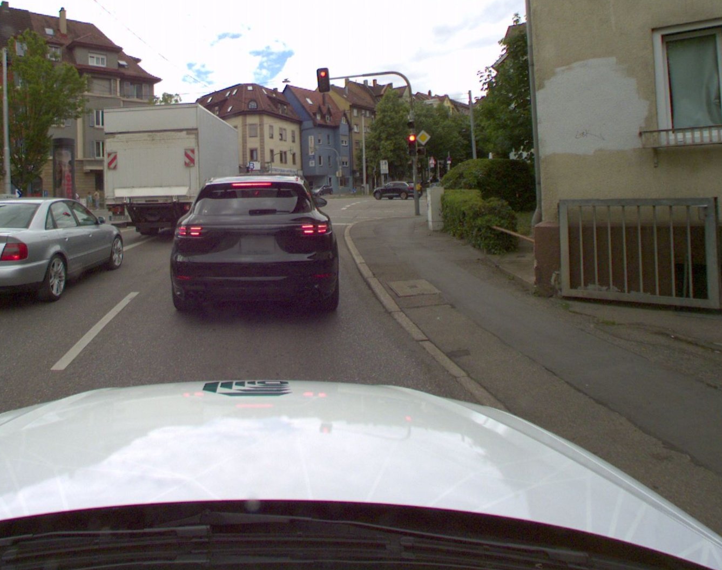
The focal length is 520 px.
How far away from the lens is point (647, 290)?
6671 mm

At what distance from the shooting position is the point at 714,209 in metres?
6.41

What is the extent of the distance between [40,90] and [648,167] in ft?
87.8

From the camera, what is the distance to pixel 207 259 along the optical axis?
5492 mm

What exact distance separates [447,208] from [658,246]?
603 centimetres

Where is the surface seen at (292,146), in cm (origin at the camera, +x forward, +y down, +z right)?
(6342, -1683, -857)

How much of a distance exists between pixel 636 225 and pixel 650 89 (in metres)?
1.50

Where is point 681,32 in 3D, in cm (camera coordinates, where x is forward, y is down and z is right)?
(632, -278, 343)

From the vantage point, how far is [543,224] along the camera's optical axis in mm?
6898

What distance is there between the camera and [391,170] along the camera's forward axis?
65.7 m

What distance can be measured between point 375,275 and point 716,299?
150 inches

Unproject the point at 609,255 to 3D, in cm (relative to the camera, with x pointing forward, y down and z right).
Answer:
(668, -40, 264)

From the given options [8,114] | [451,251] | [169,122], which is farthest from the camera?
[8,114]

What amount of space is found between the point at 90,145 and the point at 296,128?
34600 millimetres

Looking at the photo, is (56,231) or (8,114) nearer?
(56,231)

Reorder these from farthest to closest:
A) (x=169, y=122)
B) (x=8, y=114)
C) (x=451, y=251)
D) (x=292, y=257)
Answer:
(x=8, y=114) > (x=169, y=122) > (x=451, y=251) > (x=292, y=257)

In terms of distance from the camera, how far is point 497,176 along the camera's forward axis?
1689 centimetres

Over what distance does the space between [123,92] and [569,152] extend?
54.1m

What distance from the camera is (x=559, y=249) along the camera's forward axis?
6.79 m

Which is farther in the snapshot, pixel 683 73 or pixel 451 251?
pixel 451 251

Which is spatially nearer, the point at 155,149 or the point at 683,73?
the point at 683,73

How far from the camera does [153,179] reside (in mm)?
12323

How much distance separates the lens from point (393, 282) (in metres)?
7.68
